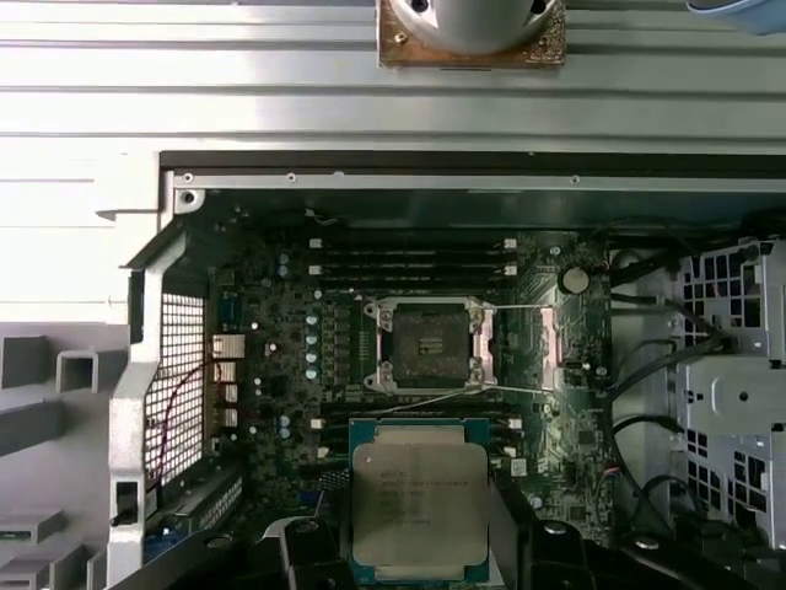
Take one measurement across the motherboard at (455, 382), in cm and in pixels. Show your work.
Physical size ≈ 29.6 cm
Opposite edges: (214, 374), (605, 388)
Size in pixels = √((605 - 214)² + (388 - 374)²) = 391 px
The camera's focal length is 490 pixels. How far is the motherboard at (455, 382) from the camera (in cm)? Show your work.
Depth = focal length · physical size / size in pixels = 490 · 29.6 / 391 = 37.1 cm
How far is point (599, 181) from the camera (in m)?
0.236
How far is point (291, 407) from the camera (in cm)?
37.6
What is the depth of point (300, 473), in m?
0.373
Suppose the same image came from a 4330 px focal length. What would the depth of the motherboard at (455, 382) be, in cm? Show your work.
Depth = focal length · physical size / size in pixels = 4330 · 29.6 / 391 = 327.8 cm
